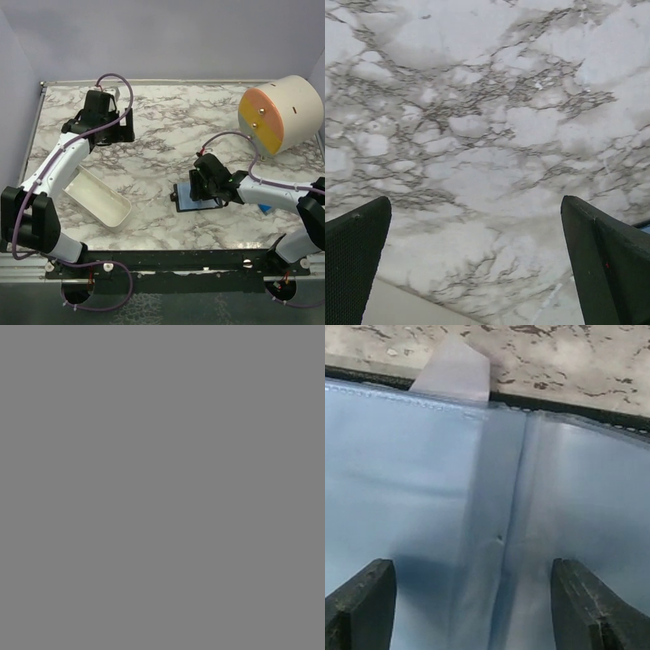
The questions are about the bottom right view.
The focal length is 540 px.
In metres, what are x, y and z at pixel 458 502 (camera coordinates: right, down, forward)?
(-0.008, 0.004, 0.145)

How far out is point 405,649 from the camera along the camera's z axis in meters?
0.16

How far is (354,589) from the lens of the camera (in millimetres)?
118

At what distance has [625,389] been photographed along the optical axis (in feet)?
0.45

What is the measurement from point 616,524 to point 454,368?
0.193 ft

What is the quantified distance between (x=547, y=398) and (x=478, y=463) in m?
0.03

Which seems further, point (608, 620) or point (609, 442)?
point (609, 442)

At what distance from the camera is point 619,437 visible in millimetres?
137

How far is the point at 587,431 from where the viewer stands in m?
0.14

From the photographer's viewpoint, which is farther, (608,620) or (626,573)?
(626,573)

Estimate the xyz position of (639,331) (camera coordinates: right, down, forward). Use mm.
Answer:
(37, -38, 132)

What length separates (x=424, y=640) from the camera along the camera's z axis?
15.8 cm

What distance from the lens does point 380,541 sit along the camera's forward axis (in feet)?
0.50

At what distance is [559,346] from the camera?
0.14 meters

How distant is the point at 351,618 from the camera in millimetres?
102

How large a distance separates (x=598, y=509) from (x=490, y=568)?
0.113ft

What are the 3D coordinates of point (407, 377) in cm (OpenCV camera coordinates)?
(-2.2, -3.0, 14.8)

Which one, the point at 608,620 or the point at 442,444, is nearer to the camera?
the point at 608,620

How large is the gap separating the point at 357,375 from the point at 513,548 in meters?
0.07

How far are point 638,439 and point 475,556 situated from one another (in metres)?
0.05
